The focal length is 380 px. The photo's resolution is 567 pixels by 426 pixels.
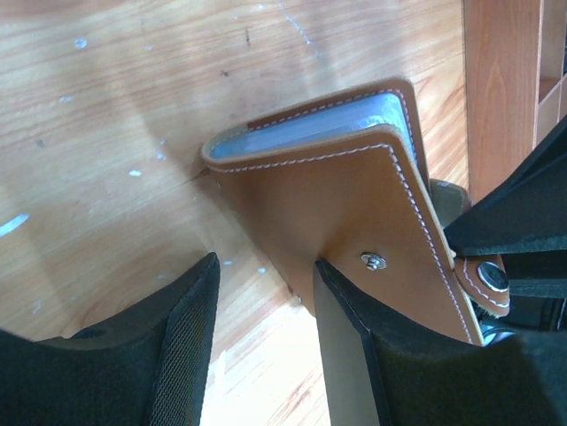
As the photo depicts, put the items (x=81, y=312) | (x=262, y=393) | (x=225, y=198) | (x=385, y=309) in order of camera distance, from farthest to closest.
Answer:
(x=262, y=393), (x=225, y=198), (x=81, y=312), (x=385, y=309)

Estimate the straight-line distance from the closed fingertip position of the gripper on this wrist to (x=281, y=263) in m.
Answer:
0.016

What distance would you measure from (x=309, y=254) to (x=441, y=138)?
8.04 inches

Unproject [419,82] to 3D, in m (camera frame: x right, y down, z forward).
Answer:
(0.091, -0.087, 0.261)

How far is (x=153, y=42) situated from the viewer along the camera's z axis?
0.122m

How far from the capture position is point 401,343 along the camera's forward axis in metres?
0.068

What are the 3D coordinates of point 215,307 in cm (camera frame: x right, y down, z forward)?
(-2.6, 3.6, 14.5)

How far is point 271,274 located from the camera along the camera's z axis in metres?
0.179

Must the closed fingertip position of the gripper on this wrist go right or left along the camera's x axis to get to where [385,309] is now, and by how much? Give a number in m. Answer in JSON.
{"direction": "right", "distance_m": 0.033}

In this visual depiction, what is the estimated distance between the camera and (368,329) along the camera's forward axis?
0.079 meters

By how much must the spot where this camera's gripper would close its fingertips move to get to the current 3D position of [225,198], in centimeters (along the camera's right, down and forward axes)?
(-1.5, -2.6, 0.3)

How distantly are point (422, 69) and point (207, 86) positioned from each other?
17.8cm

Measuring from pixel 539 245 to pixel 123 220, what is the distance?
123mm

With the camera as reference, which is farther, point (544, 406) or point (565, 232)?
point (565, 232)

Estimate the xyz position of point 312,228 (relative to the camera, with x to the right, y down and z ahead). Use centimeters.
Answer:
(1.0, 0.5, 13.1)

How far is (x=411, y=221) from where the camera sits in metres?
0.107

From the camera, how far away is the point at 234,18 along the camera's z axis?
14.3cm

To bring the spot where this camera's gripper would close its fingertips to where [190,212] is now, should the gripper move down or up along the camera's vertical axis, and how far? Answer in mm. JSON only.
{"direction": "up", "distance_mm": 20}

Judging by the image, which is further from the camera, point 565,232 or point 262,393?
point 262,393

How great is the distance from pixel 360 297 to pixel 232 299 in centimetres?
7.7

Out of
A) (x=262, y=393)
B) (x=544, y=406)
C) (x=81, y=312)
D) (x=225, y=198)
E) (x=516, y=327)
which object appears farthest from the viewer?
(x=516, y=327)

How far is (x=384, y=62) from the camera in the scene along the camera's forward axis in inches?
8.88

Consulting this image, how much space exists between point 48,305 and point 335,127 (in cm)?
9.9

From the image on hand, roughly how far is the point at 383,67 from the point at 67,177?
18.3 cm

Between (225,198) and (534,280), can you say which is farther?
(225,198)

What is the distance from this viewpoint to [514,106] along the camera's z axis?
30.6cm

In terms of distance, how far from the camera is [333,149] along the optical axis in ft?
0.322
